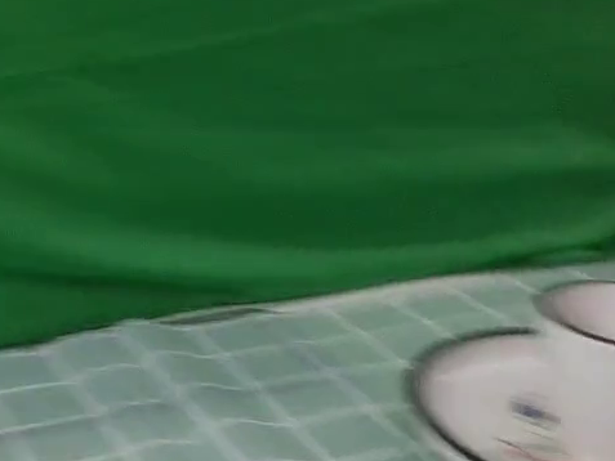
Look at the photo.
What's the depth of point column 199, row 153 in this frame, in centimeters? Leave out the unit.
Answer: 70.7
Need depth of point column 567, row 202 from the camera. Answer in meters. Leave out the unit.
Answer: 0.867
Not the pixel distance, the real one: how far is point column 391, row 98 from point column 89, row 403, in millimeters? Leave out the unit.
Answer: 290
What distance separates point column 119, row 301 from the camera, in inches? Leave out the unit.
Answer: 27.8
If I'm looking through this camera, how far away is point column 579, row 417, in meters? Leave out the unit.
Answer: 0.566
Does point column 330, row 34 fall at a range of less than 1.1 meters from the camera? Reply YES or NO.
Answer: YES
